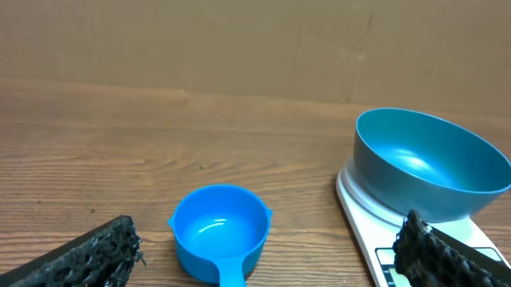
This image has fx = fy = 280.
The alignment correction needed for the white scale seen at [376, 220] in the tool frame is 11.4 cm right and 14.8 cm down.
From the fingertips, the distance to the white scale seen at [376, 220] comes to 24.8 cm.
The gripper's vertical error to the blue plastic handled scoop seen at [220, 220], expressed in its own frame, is 13.5 cm down.
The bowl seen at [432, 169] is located 35.2 cm from the end effector's fingertips.
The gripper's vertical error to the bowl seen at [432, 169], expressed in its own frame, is 13.4 cm down.
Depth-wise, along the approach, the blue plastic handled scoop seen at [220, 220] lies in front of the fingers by 14.9 cm.
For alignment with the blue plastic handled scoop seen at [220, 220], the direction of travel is left.
